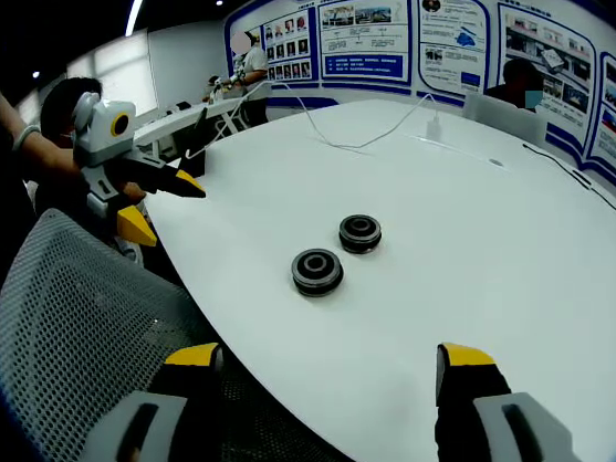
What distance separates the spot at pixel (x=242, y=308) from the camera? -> 190 mm
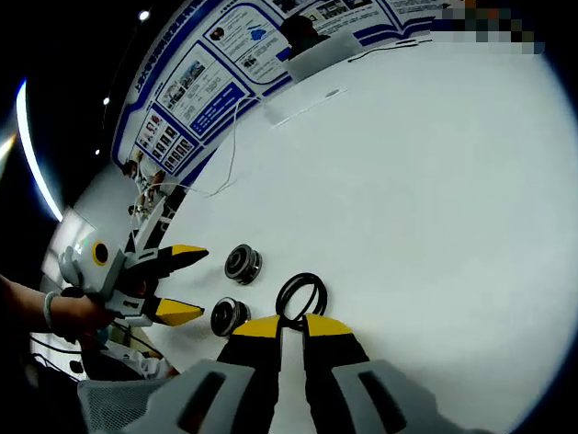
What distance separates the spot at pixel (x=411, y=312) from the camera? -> 92 mm
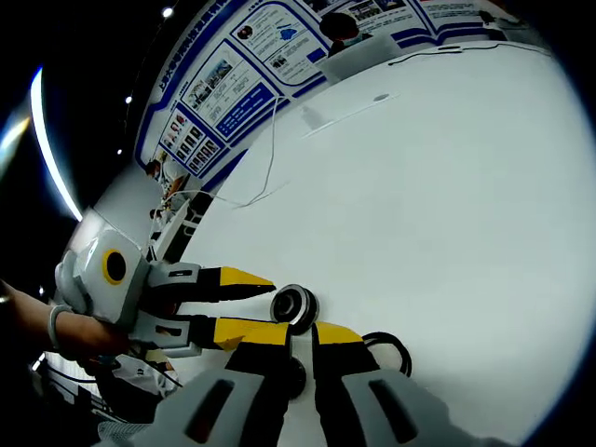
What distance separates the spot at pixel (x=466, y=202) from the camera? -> 122 mm
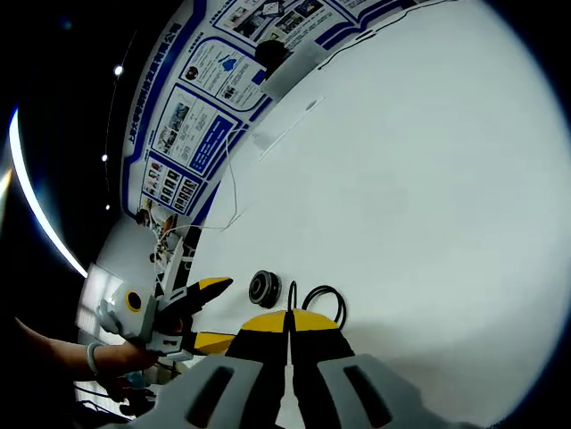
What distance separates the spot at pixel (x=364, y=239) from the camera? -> 152 mm
